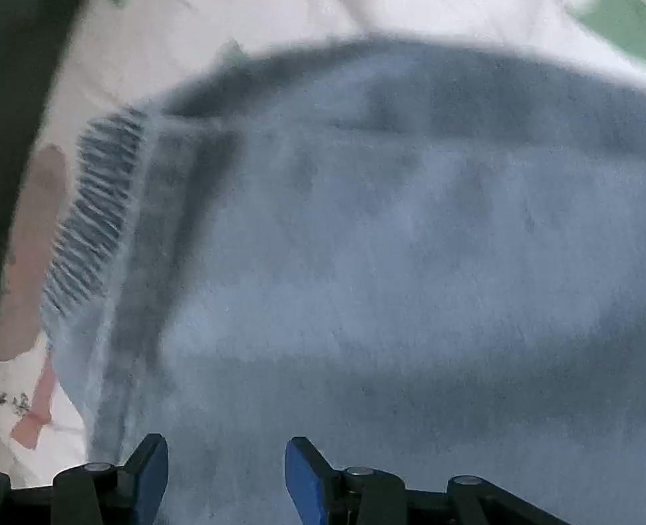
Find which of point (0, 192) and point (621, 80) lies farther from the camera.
That would be point (0, 192).
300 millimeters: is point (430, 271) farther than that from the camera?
no
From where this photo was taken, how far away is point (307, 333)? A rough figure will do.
185 millimeters, roughly.
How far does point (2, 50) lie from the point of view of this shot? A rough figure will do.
Point (2, 50) sits about 323 millimeters away.
